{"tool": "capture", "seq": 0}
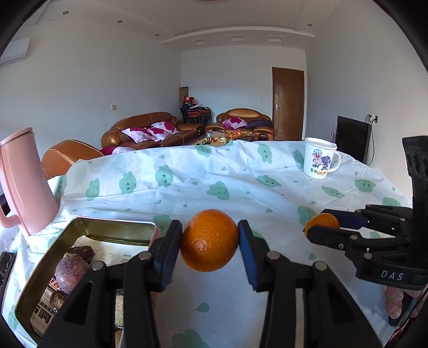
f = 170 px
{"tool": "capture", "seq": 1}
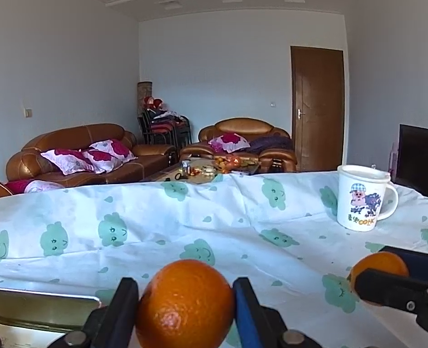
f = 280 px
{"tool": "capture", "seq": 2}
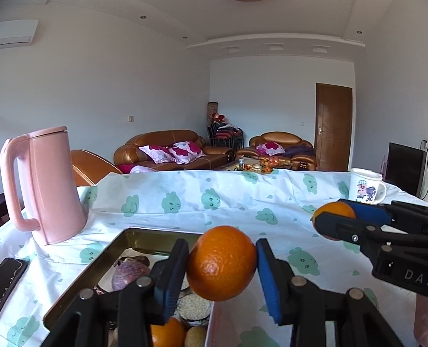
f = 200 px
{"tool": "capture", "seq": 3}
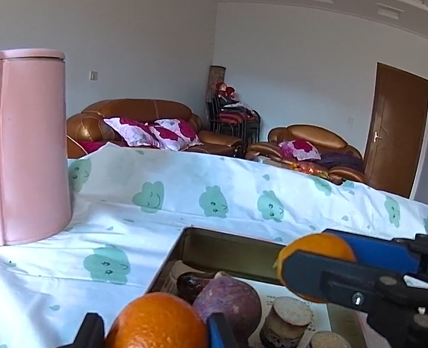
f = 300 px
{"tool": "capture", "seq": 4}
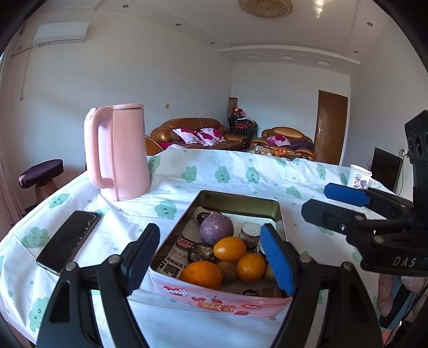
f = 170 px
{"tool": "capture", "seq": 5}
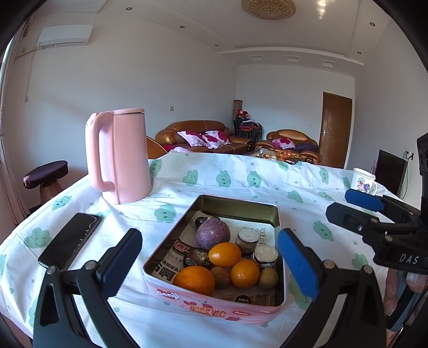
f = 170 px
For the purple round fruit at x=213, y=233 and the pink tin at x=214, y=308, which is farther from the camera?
The purple round fruit
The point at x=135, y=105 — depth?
2.16 meters
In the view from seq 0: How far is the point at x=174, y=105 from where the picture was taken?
4.05 meters
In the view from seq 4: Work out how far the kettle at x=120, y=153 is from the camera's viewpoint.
0.31 meters
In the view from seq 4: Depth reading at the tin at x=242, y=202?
0.30 meters
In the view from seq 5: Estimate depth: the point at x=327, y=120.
3.21 meters
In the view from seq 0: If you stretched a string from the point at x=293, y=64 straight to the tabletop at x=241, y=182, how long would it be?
4.61 meters
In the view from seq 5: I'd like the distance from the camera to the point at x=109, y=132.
0.28 meters
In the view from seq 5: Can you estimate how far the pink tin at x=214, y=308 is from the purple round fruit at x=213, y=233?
0.10 meters
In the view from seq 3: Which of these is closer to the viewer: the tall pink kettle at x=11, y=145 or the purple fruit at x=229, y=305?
The purple fruit
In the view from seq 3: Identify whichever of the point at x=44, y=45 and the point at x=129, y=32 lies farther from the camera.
The point at x=129, y=32
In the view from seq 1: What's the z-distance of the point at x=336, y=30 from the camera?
3.84 meters
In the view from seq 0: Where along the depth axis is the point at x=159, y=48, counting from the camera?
2.89 meters
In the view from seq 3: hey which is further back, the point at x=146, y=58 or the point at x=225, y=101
The point at x=225, y=101
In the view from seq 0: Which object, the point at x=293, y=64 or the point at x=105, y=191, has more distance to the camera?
The point at x=293, y=64
